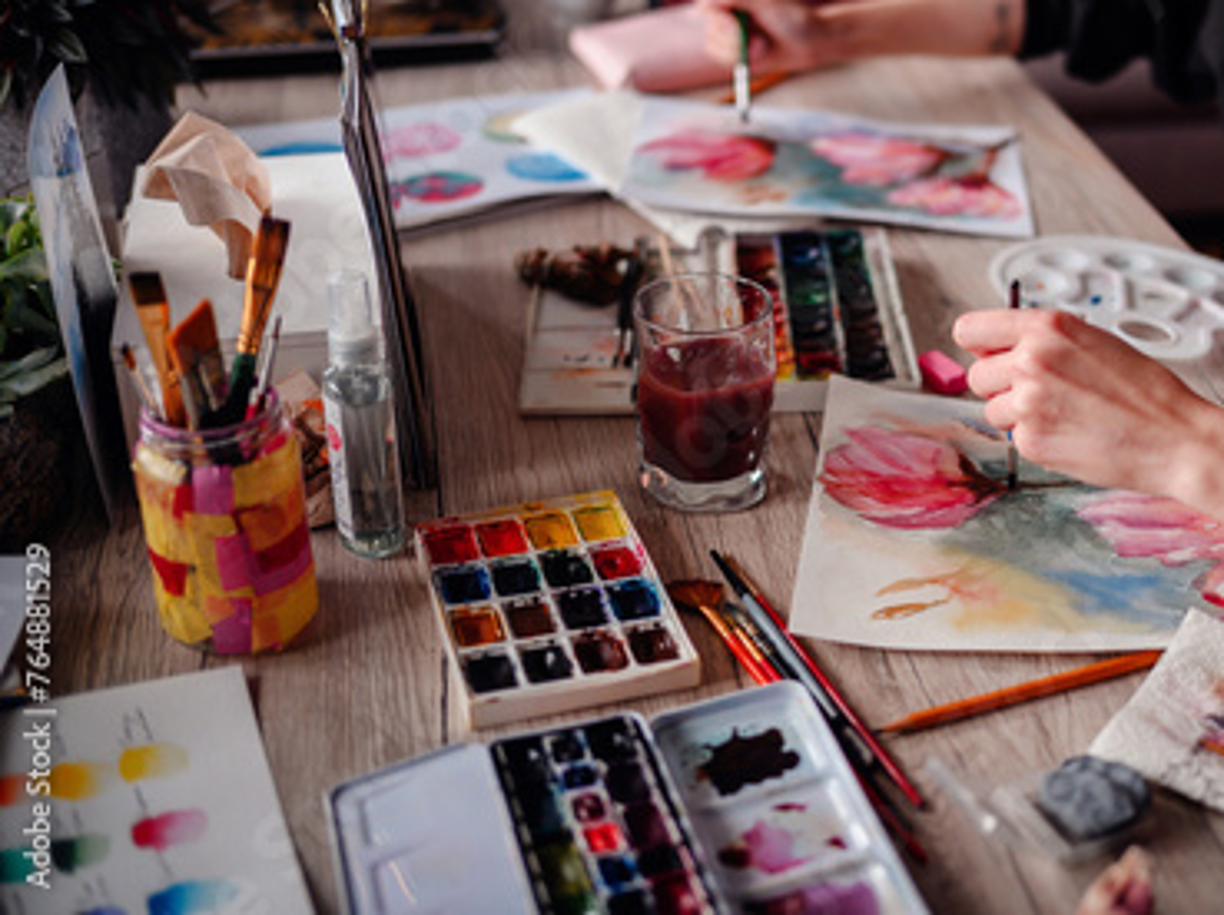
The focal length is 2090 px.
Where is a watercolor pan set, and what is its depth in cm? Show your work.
Pixel: (628, 823)
Edges: (336, 830), (874, 817)
Span in pixels = √((874 - 336)² + (830 - 817)²) = 538 px
Physical span ≈ 21.6 cm
Distance = focal length × physical span / span in pixels = 2090 × 21.6 / 538 = 83.9 cm
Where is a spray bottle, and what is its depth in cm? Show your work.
Pixel: (359, 426)
Edges: (346, 273), (373, 555)
Span in pixels = √((373 - 346)² + (555 - 273)²) = 283 px
Physical span ≈ 13.0 cm
Distance = focal length × physical span / span in pixels = 2090 × 13.0 / 283 = 96.0 cm
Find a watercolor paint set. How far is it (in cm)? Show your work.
Pixel: (804, 316)
Edges: (525, 359), (900, 296)
Span in pixels = √((900 - 525)² + (359 - 296)²) = 380 px
Physical span ≈ 21.8 cm
Distance = focal length × physical span / span in pixels = 2090 × 21.8 / 380 = 119.9 cm
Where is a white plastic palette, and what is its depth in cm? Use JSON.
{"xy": [1152, 293], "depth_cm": 126.0}
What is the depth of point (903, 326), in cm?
120.7
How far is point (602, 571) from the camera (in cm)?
96.6
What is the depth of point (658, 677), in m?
0.907
